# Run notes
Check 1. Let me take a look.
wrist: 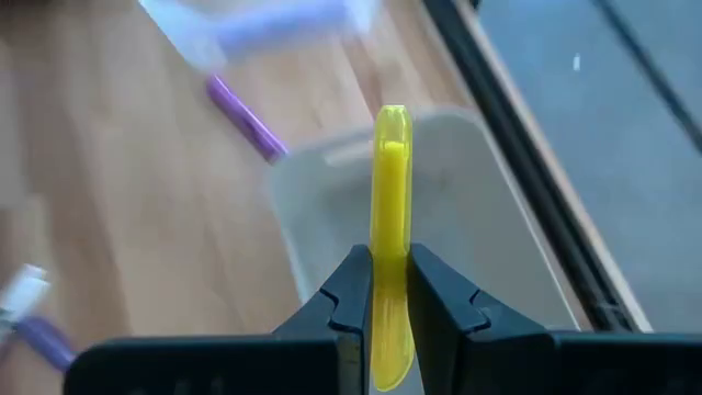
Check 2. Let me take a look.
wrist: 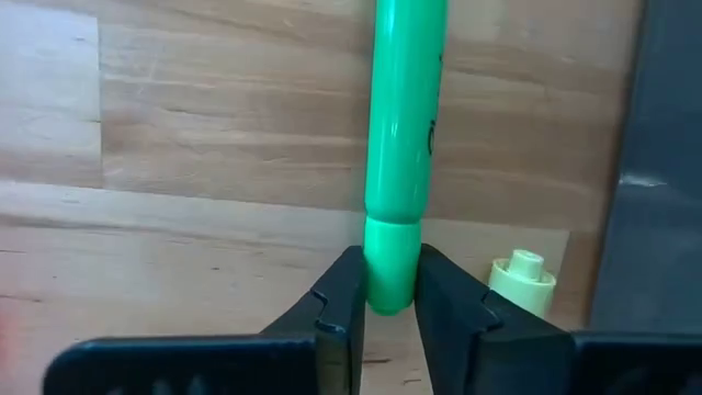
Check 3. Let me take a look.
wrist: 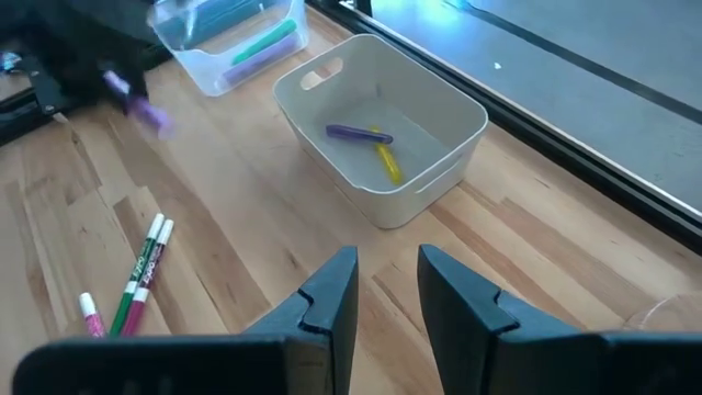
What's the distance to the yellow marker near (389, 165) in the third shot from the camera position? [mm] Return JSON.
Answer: {"answer_mm": 390}
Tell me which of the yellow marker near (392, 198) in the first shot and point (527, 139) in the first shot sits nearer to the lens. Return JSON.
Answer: {"answer": "yellow marker near (392, 198) in the first shot"}
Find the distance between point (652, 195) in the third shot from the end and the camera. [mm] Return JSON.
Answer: {"answer_mm": 1125}
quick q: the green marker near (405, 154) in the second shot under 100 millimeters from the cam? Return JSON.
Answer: {"answer": true}
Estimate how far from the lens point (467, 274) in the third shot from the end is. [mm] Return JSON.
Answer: {"answer_mm": 267}
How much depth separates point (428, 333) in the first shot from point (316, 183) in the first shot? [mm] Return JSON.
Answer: {"answer_mm": 167}
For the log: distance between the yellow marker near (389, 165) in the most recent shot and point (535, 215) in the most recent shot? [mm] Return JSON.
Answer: {"answer_mm": 155}
